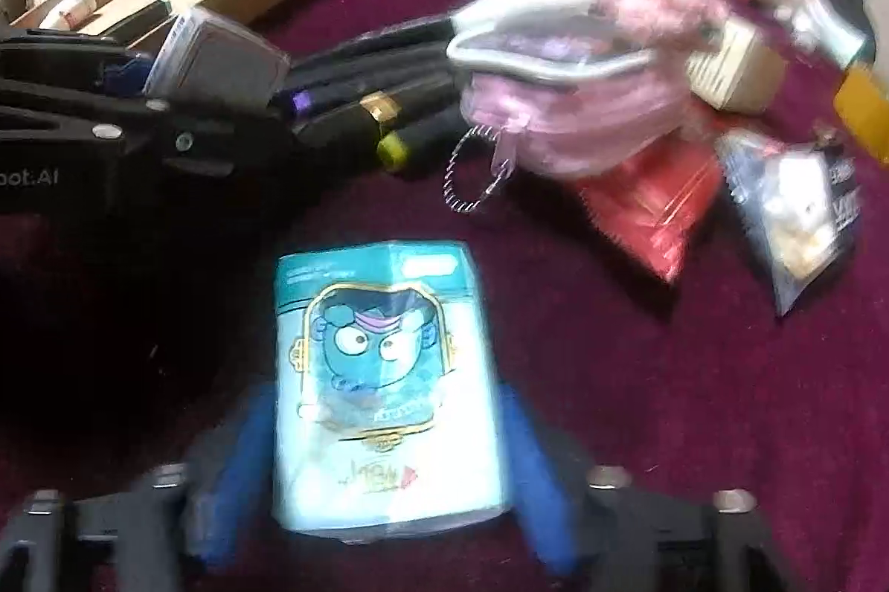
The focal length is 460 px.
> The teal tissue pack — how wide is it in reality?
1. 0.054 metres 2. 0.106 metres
1. 0.054 metres
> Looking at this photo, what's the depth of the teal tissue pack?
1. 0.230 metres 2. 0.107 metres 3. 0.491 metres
2. 0.107 metres
